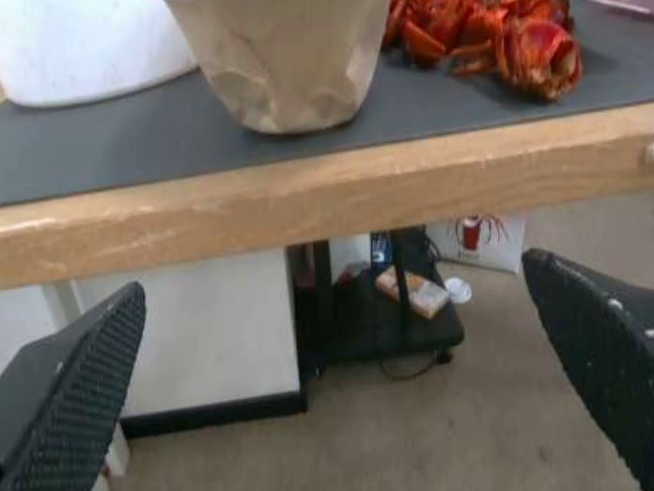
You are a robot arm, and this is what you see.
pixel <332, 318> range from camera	123.6 centimeters.
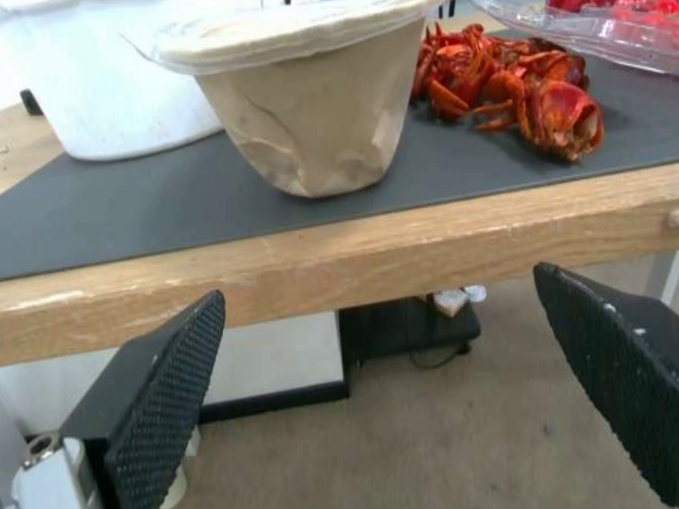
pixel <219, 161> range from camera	26.6 centimeters.
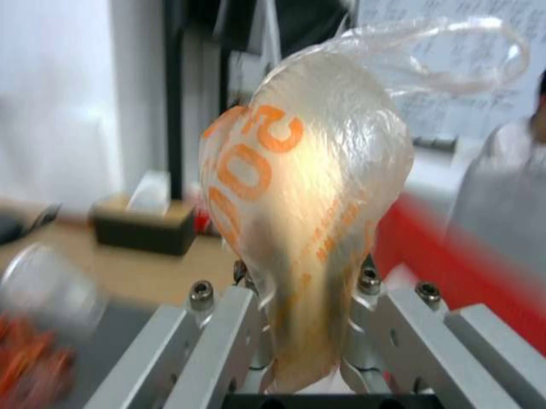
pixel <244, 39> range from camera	110.2 centimeters.
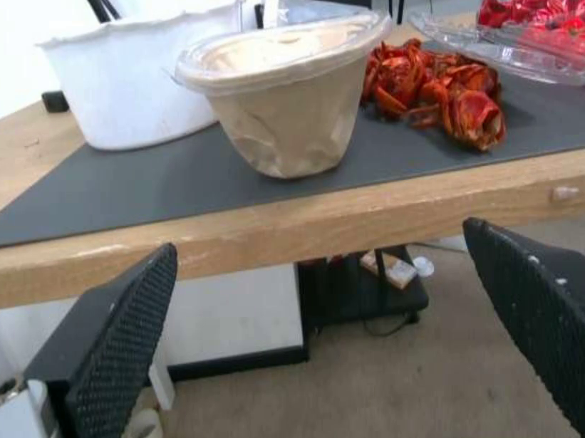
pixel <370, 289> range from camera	123.5 centimeters.
